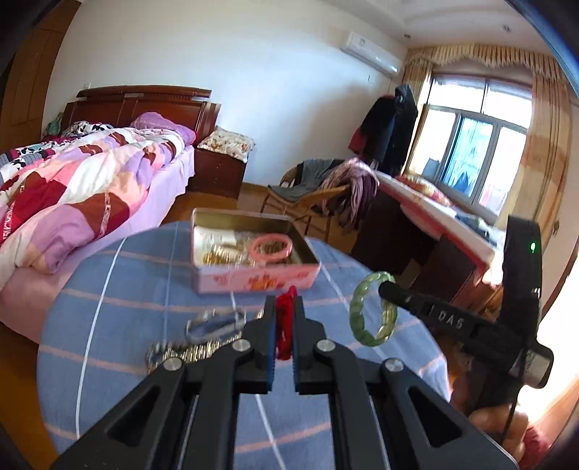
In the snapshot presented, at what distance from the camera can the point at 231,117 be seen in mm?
2021

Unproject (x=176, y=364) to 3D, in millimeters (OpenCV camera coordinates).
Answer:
(-36, 40, 61)

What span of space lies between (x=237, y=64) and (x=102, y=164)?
6.450 feet

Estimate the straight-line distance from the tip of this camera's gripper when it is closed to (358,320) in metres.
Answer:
0.085

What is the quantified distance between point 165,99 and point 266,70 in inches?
43.17

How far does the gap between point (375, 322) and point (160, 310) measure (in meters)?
0.317

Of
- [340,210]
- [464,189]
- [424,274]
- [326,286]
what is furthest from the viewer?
[464,189]

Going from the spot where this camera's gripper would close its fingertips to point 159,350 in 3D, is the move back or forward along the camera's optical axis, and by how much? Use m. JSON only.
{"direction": "forward", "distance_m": 0.053}

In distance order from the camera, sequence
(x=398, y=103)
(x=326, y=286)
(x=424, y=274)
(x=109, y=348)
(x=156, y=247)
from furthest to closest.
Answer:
(x=398, y=103) > (x=424, y=274) > (x=326, y=286) > (x=156, y=247) > (x=109, y=348)

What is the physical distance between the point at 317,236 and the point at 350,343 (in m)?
1.654

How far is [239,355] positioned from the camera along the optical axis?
0.069 meters

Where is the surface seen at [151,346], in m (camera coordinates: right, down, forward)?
(-0.141, 0.107, 0.190)

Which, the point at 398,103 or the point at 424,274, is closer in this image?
the point at 424,274

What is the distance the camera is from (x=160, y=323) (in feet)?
0.723

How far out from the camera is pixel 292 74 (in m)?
1.889

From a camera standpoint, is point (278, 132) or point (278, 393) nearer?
point (278, 393)

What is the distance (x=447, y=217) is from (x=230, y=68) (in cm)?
237.2

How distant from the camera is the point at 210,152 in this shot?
73.28 inches

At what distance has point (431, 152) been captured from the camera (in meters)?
2.157

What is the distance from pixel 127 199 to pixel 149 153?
0.456 metres

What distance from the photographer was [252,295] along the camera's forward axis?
0.311 metres

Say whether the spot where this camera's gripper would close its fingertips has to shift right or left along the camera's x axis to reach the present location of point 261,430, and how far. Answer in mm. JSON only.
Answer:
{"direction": "left", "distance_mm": 20}

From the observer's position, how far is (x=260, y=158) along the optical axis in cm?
233.6

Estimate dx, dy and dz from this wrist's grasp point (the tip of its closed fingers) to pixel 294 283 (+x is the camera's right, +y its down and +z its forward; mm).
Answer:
(18, 23, 209)

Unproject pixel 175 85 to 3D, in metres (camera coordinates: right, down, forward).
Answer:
(-1.128, -1.698, 1.676)

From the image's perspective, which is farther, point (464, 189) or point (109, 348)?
point (464, 189)

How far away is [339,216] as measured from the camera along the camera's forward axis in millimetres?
1357
